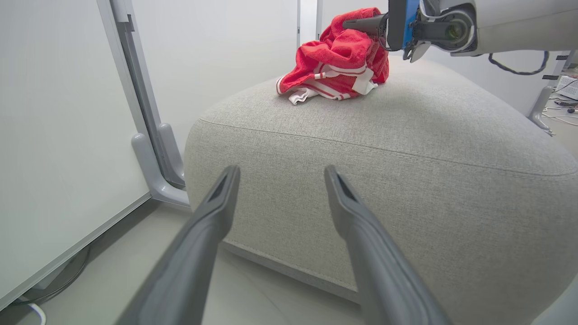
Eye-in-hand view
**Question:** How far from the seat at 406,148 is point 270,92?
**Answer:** 243mm

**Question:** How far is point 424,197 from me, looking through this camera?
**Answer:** 233mm

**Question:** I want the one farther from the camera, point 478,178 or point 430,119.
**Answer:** point 430,119

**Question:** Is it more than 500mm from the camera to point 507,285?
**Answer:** no

